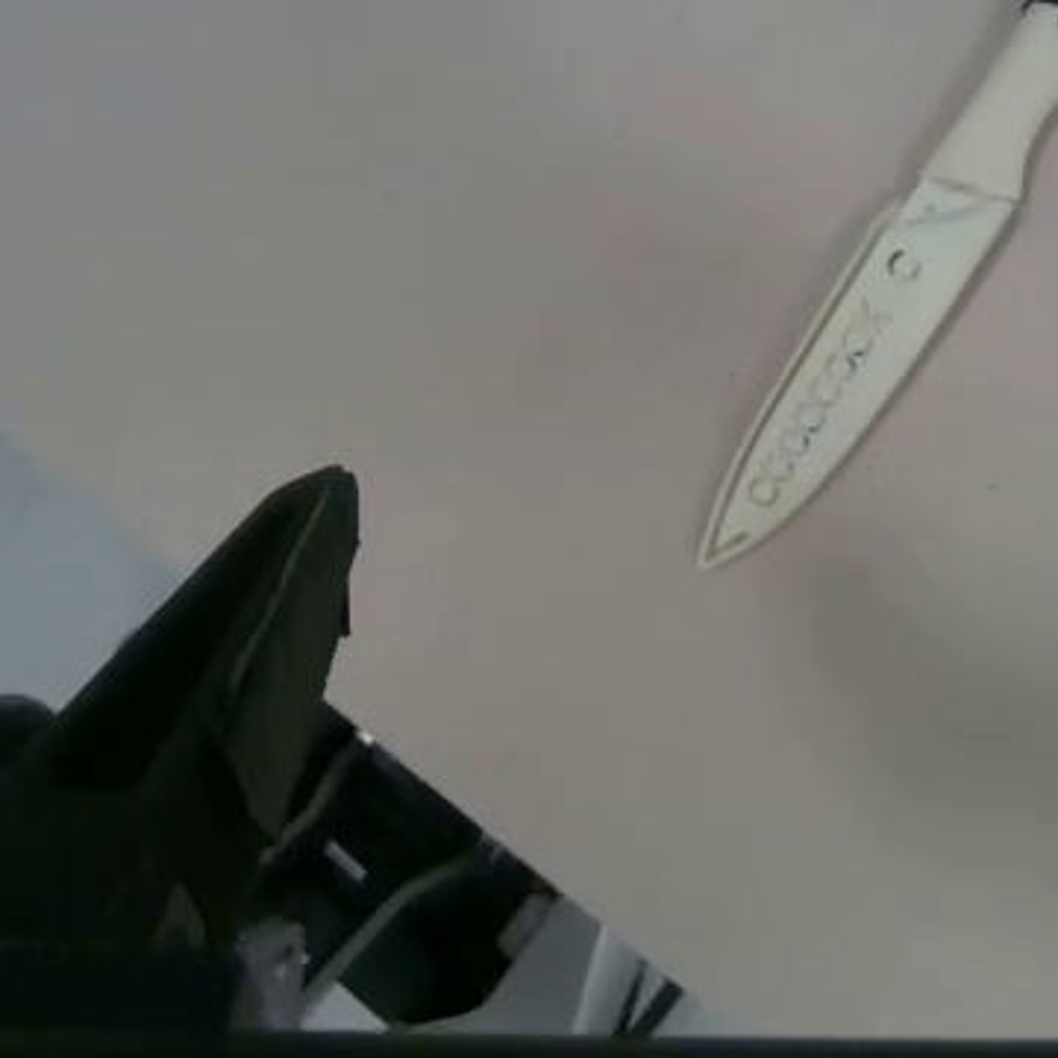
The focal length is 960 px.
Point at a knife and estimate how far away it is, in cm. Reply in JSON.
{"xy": [936, 233], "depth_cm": 24.4}
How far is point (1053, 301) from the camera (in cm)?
24.5
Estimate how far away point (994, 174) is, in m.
0.24
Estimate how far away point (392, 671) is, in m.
0.27
